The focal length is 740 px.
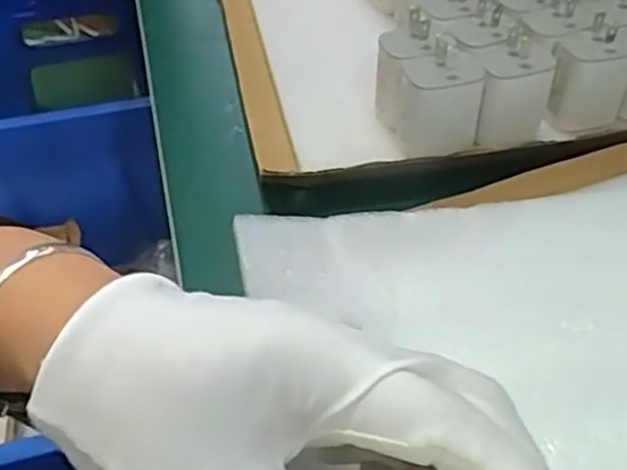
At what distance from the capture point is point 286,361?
18.3 centimetres

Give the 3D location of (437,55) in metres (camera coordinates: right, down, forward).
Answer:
(0.065, -0.094, 0.384)

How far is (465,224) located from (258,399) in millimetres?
192

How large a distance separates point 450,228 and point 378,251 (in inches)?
1.49

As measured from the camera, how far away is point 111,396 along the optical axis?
0.186 m

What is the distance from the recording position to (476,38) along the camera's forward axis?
0.408 metres

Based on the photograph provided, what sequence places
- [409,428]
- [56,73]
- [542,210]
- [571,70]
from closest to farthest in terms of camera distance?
1. [409,428]
2. [542,210]
3. [571,70]
4. [56,73]

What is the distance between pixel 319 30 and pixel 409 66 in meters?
0.164

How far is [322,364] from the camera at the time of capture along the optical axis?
0.182m

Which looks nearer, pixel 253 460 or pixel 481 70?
pixel 253 460

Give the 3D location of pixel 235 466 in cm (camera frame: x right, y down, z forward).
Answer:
(-1.8, 5.5, 17.6)

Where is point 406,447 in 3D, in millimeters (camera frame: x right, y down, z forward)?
(22, 51, 175)

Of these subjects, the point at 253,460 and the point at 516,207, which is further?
the point at 516,207

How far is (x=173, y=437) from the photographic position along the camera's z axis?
17.8 cm

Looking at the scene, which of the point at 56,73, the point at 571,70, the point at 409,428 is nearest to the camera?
the point at 409,428

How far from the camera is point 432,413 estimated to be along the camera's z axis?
176 mm

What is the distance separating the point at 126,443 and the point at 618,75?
33.3 centimetres

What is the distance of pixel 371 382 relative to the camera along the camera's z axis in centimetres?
18.0

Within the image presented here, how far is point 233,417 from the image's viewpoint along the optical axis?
0.178m

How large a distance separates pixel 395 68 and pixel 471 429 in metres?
0.259

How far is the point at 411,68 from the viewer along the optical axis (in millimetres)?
389

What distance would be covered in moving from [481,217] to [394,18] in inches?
8.64

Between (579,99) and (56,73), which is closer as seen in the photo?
(579,99)
